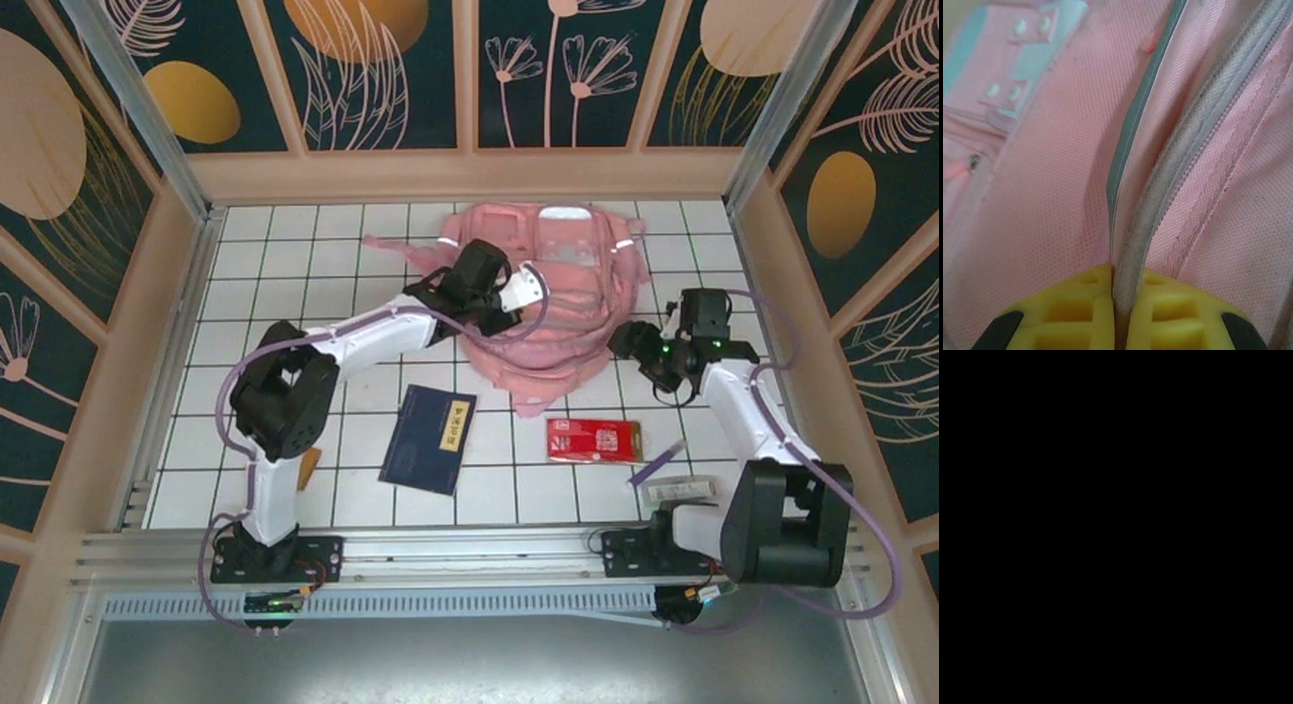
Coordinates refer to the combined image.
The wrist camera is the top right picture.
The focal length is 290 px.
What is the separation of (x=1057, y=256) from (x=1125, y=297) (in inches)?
3.10

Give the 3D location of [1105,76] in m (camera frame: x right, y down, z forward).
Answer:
(-0.008, -0.058, 0.169)

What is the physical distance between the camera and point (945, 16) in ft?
1.214

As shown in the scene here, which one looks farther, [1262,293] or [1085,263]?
[1085,263]

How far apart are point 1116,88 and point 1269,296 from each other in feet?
0.403

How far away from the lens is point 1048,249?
146mm

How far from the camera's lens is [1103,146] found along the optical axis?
0.152m

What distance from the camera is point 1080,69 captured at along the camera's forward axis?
18.0cm

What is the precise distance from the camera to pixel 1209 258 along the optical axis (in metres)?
0.103

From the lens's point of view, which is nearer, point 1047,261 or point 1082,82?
point 1047,261

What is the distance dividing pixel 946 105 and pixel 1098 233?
0.211 m

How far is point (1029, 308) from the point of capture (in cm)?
6.4

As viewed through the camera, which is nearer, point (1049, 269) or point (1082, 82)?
point (1049, 269)

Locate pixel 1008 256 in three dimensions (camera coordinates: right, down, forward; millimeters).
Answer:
(-60, 45, 156)

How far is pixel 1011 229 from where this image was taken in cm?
16.1

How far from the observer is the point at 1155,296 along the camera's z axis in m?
0.071

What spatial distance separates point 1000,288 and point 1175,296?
11.5 centimetres

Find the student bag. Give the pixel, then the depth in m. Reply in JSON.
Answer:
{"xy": [1046, 183], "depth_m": 0.159}
